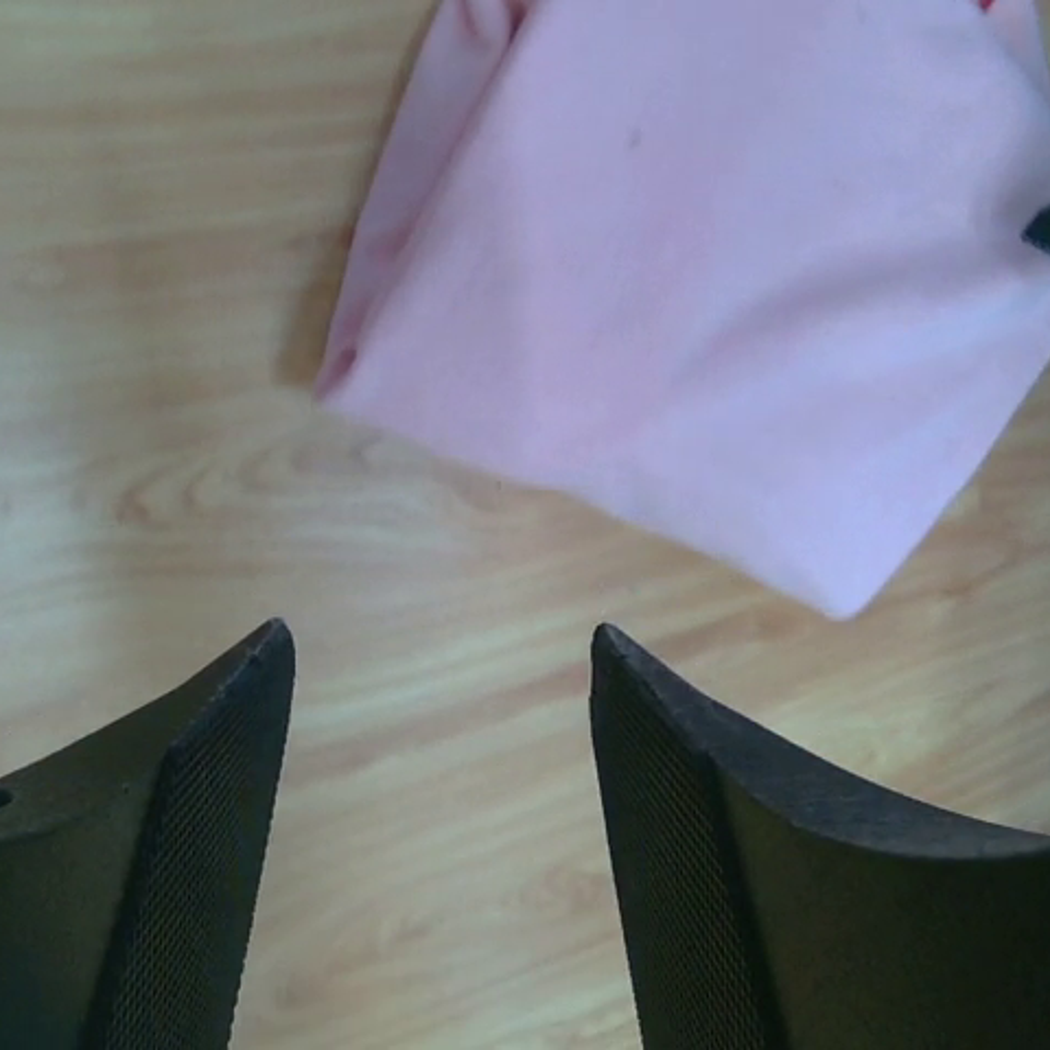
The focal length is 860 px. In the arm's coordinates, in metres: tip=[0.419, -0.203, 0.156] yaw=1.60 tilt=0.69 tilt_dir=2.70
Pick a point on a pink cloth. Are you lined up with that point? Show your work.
Pink cloth: pixel (690, 267)
Going straight down, the gripper lands at: (290, 489)
Offset right in the image ≈ 0.118 m
Offset up in the image ≈ 0.070 m
Image right, in the arm's axes = (cos(yaw), sin(yaw)) = (cos(1.60), sin(1.60)) = (-0.029, 1.000)
Image up, in the arm's axes = (-sin(yaw), cos(yaw)) = (-1.000, -0.029)
Move = offset right · image right + offset up · image up = 0.118 · (-0.029, 1.000) + 0.070 · (-1.000, -0.029) = (-0.073, 0.116) m
Goal = tip + move = (0.419, -0.203) + (-0.073, 0.116) = (0.346, -0.087) m
Length of the move = √((-0.073)² + 0.116²) = 0.137 m
Lined up (within 0.02 m)? 0.137 ≥ 0.02, so no
